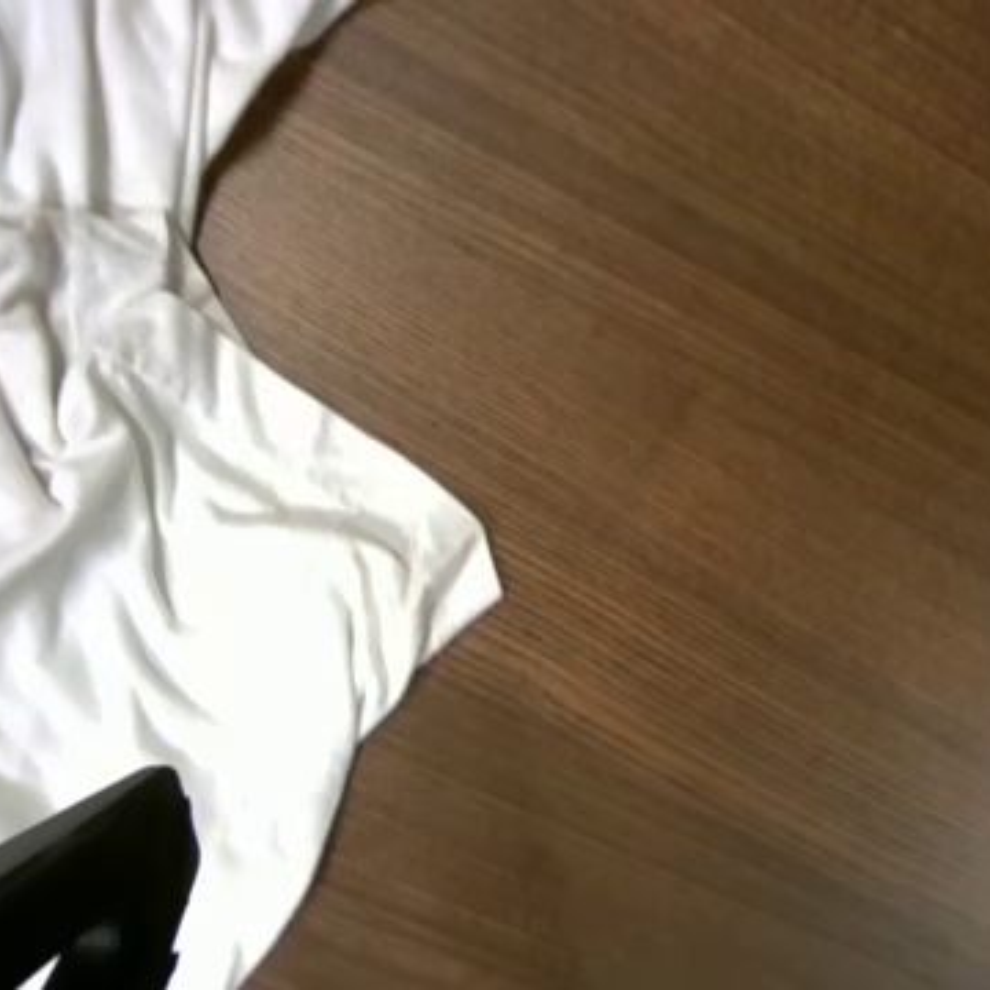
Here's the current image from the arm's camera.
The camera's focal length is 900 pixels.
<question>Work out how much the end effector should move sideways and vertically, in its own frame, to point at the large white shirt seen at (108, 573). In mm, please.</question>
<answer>left 128 mm and down 41 mm</answer>
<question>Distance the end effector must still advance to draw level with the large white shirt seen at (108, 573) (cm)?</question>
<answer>11.7 cm</answer>
